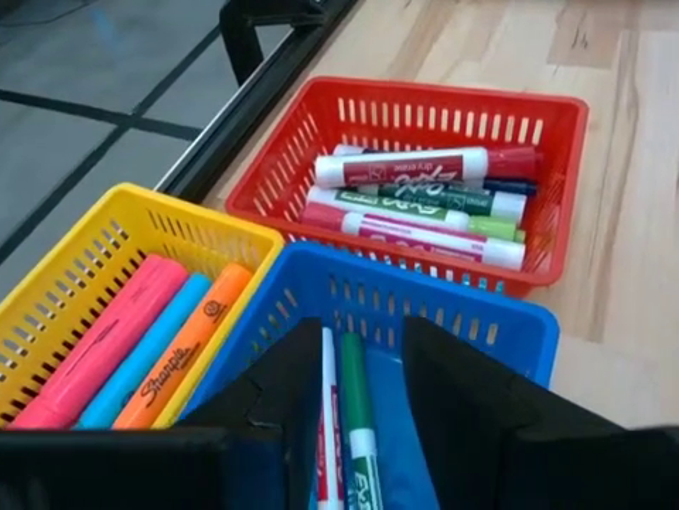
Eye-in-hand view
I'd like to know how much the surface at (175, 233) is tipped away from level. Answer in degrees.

81°

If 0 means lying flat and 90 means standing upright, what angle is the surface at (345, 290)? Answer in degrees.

78°

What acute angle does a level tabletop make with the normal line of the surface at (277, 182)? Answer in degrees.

16°

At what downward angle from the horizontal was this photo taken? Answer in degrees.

53°

